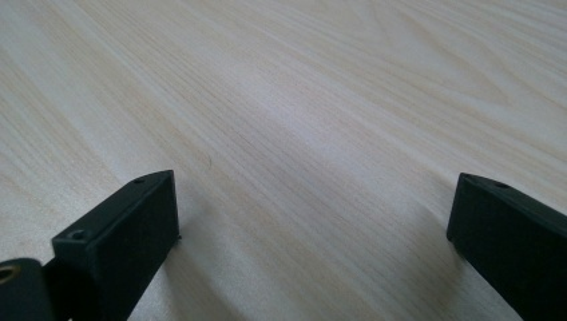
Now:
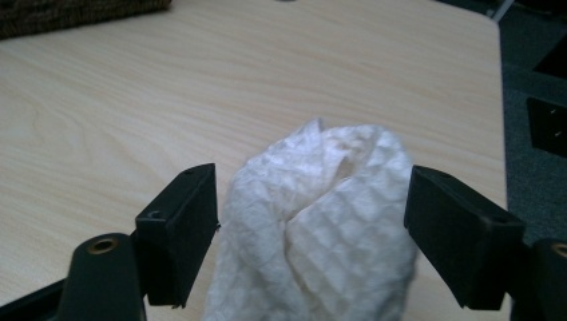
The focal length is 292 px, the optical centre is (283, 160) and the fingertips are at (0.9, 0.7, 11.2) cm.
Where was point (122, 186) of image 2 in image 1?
[440, 82]
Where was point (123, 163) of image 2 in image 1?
[434, 53]
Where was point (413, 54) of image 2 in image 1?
out of view
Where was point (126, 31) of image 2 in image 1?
out of view
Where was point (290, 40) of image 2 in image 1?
out of view
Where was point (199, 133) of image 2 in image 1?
[537, 36]
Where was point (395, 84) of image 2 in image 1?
out of view
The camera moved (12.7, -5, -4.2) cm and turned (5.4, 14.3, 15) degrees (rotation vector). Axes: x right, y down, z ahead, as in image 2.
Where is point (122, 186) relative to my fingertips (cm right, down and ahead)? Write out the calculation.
Match in image 1: (440, 82)
Lens distortion: small
Without the rotation = (440, 82) rotated by (-5.4, -14.3, -15) degrees = (335, 91)
Parallax in x = 335 - 122 = 213 px
Pixels from centre = 335 - 283 = 52 px
Depth = (focal length · move right - pixels from centre · move ahead) / parallax = (292 · 12.7 - 52 · (-4.2)) / 213 = (3708.4 - (-218.4)) / 213 = 3926.8 / 213 = 18.4 cm
Right of the camera = (x - centre x) · depth / focal length = (122 - 283) · 18.4 / 292 = -10.1 cm
Down from the camera = (y - centre y) · depth / focal length = (186 - 160) · 18.4 / 292 = 1.6 cm
Offset = (right, down, depth) - fingertips = (-10.1, 1.6, 18.4) - (0.9, 0.7, 11.2) = (-11.0, 0.9, 7.2) cm
Between the fingers? no
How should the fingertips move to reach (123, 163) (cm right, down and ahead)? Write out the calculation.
Match in image 1: (434, 53)
Lens distortion: small
Without the rotation = (434, 53) rotated by (-5.4, -14.3, -15) degrees = (323, 68)
Parallax in x = 323 - 123 = 200 px
Pixels from centre = 323 - 283 = 40 px
Depth = (focal length · move right - pixels from centre · move ahead) / parallax = (292 · 12.7 - 40 · (-4.2)) / 200 = (3708.4 - (-168)) / 200 = 3876.4 / 200 = 19.4 cm
Right of the camera = (x - centre x) · depth / focal length = (123 - 283) · 19.4 / 292 = -10.6 cm
Down from the camera = (y - centre y) · depth / focal length = (163 - 160) · 19.4 / 292 = 0.2 cm
Offset = (right, down, depth) - fingertips = (-10.6, 0.2, 19.4) - (0.9, 0.7, 11.2) = (-11.5, -0.5, 8.2) cm
Between the fingers? no
